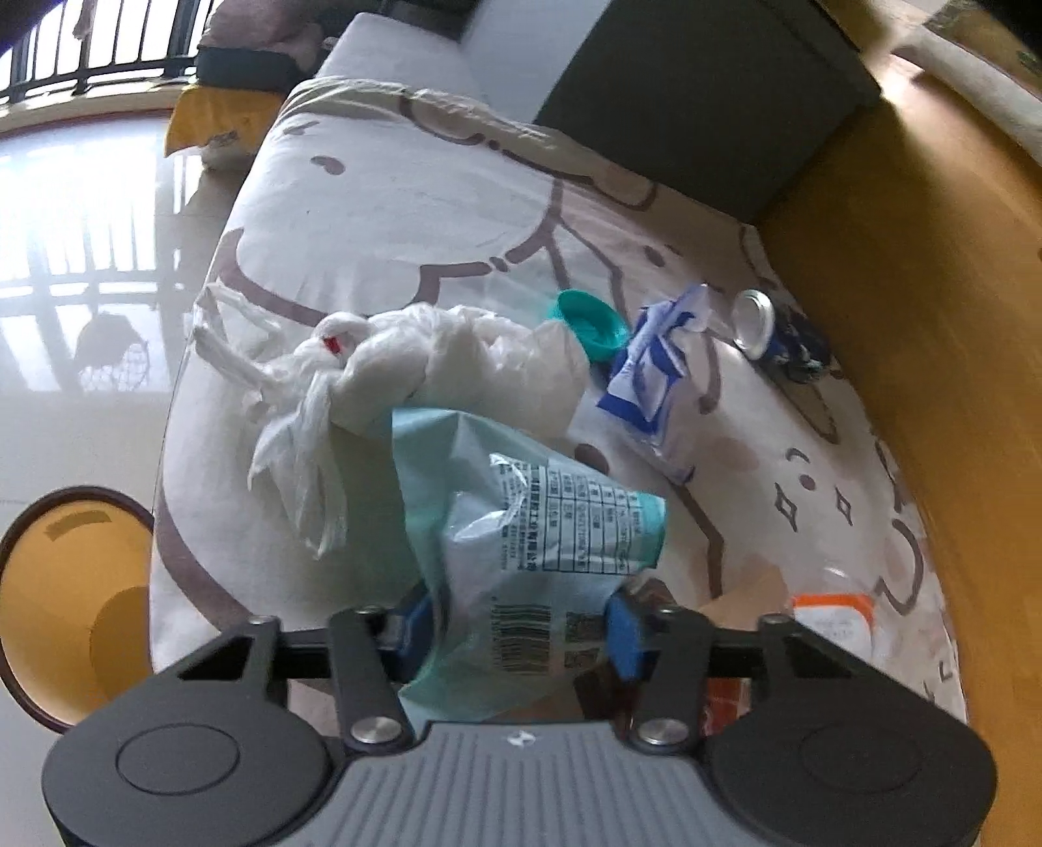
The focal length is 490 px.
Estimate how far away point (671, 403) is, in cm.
21.4
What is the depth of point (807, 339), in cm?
37.3
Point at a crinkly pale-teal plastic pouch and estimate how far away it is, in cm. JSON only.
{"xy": [522, 539], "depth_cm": 13.4}
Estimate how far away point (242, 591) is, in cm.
13.7
